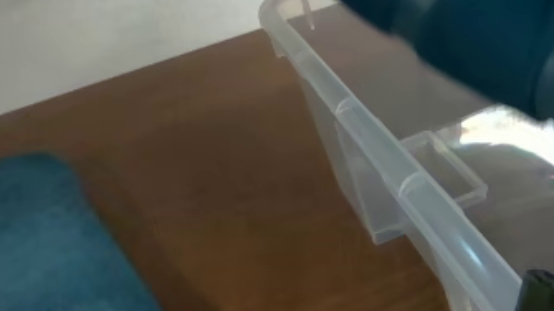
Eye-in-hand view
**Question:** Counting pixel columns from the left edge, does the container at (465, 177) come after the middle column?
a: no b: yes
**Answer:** b

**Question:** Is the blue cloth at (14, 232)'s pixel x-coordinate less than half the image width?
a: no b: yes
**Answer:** b

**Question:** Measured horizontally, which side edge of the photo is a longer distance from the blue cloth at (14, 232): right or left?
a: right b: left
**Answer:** a

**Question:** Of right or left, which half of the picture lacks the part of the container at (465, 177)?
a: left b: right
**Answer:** a

